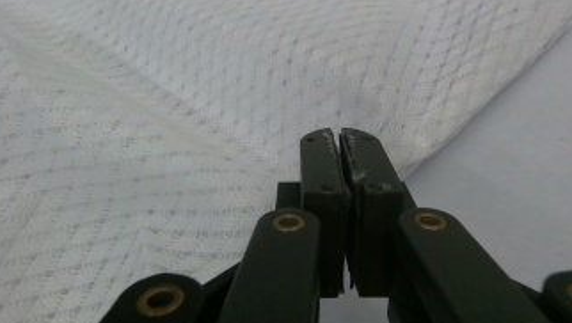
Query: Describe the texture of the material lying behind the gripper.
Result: Woven, with rows of tiny holes
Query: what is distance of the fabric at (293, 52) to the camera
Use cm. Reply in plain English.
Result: About 14.6 cm.
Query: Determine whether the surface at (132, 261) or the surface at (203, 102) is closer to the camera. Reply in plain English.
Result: The surface at (132, 261) is in front.
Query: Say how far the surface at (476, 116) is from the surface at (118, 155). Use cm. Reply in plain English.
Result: Straight line: 12.8 cm.
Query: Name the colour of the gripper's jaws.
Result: Black
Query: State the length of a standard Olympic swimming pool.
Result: A standard Olympic swimming pool is 50 metres long.
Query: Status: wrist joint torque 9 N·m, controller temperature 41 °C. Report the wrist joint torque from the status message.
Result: 9 N·m
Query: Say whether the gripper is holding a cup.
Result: No
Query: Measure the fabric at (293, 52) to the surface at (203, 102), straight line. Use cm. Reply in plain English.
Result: 4.0 cm
